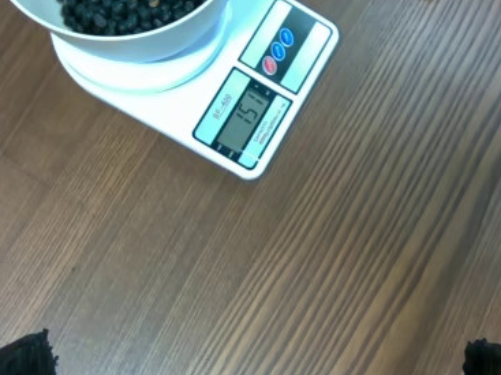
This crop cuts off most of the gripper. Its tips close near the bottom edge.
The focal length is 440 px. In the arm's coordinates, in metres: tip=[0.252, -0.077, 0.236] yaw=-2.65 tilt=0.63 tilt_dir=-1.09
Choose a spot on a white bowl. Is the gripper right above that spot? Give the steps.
White bowl: pixel (122, 10)
Where the gripper would land: (268, 303)
Offset right in the image ≈ -0.106 m
Offset up in the image ≈ 0.207 m
Image right, in the arm's axes = (cos(yaw), sin(yaw)) = (cos(-2.65), sin(-2.65)) = (-0.882, -0.472)
Image up, in the arm's axes = (-sin(yaw), cos(yaw)) = (0.472, -0.882)
Move = offset right × image right + offset up × image up = -0.106 × (-0.882, -0.472) + 0.207 × (0.472, -0.882) = (0.191, -0.133) m
New position = tip + move = (0.252, -0.077) + (0.191, -0.133) = (0.443, -0.210) m
Distance to move = √(0.191² + (-0.133)²) = 0.233 m
Lined up (within 0.02 m)? 0.233 ≥ 0.02, so no
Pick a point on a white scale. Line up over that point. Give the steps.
White scale: pixel (262, 94)
Where the gripper would land: (268, 303)
Offset right in the image ≈ -0.006 m
Offset up in the image ≈ 0.163 m
Image right, in the arm's axes = (cos(yaw), sin(yaw)) = (cos(-2.65), sin(-2.65)) = (-0.882, -0.472)
Image up, in the arm's axes = (-sin(yaw), cos(yaw)) = (0.472, -0.882)
Move = offset right × image right + offset up × image up = -0.006 × (-0.882, -0.472) + 0.163 × (0.472, -0.882) = (0.082, -0.141) m
New position = tip + move = (0.252, -0.077) + (0.082, -0.141) = (0.334, -0.218) m
Distance to move = √(0.082² + (-0.141)²) = 0.163 m
Lined up before moving (within 0.02 m)? 0.163 ≥ 0.02, so no
